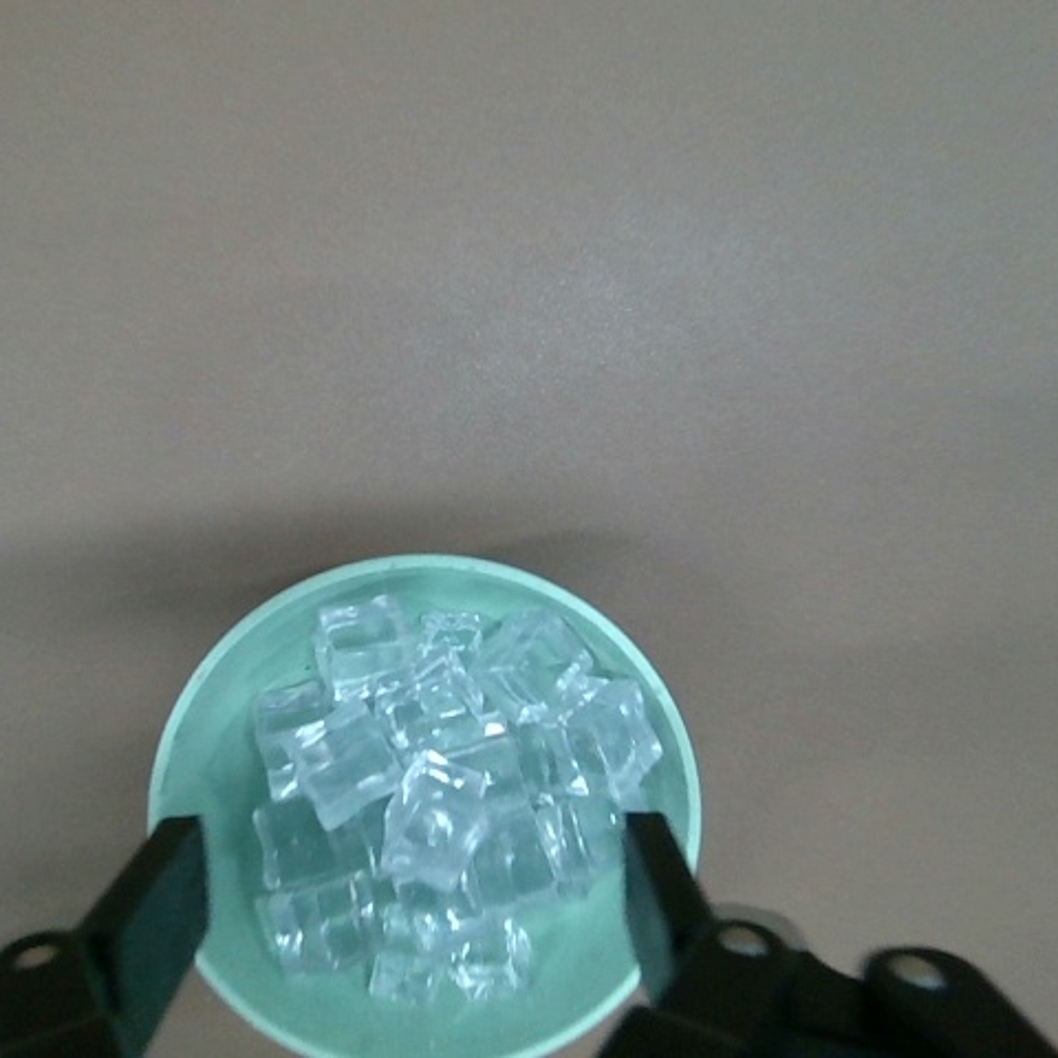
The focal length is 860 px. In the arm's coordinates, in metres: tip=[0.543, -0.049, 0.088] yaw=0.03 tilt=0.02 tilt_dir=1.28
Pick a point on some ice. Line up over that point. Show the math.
Ice: at (344, 761)
Going straight down, the gripper lands at: (425, 735)
Gap right in the picture ~ -0.021 m
Gap up in the picture ~ -0.006 m
Picture right, in the arm's axes = (cos(yaw), sin(yaw)) = (cos(0.03), sin(0.03)) = (1.000, 0.030)
Picture up, in the arm's axes = (-sin(yaw), cos(yaw)) = (-0.030, 1.000)
Move = gap right * picture right + gap up * picture up = -0.021 * (1.000, 0.030) + (-0.006) * (-0.030, 1.000) = (-0.021, -0.007) m
Target = tip + move = (0.543, -0.049) + (-0.021, -0.007) = (0.522, -0.056) m
Distance to move = sqrt((-0.021)**2 + (-0.007)**2) = 0.022 m
Lined up already (within 0.02 m)? 0.022 >= 0.02, so no
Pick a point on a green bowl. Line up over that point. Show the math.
Green bowl: at (585, 964)
Going straight down, the gripper lands at: (425, 735)
Gap right in the picture ~ 0.041 m
Gap up in the picture ~ -0.058 m
Picture right, in the arm's axes = (cos(yaw), sin(yaw)) = (cos(0.03), sin(0.03)) = (1.000, 0.030)
Picture up, in the arm's axes = (-sin(yaw), cos(yaw)) = (-0.030, 1.000)
Move = gap right * picture right + gap up * picture up = 0.041 * (1.000, 0.030) + (-0.058) * (-0.030, 1.000) = (0.043, -0.057) m
Target = tip + move = (0.543, -0.049) + (0.043, -0.057) = (0.586, -0.106) m
Distance to move = sqrt(0.043**2 + (-0.057)**2) = 0.071 m
Lined up already (within 0.02 m)? 0.071 >= 0.02, so no
